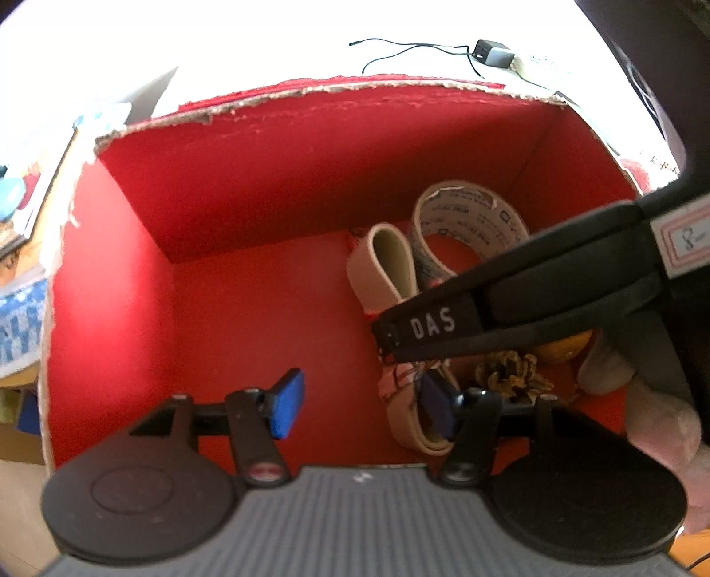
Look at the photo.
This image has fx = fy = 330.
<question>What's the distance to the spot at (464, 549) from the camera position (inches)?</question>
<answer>1.6 inches</answer>
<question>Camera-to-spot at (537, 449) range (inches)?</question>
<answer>2.5 inches</answer>
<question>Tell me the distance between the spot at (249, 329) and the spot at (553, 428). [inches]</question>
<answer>6.7 inches</answer>
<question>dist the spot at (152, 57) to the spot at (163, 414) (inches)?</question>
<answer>22.5 inches</answer>
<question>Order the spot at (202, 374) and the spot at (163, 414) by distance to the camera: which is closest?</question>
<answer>the spot at (163, 414)</answer>
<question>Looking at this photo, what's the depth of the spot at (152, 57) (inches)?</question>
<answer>13.4 inches</answer>
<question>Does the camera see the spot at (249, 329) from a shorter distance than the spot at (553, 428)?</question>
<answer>no</answer>
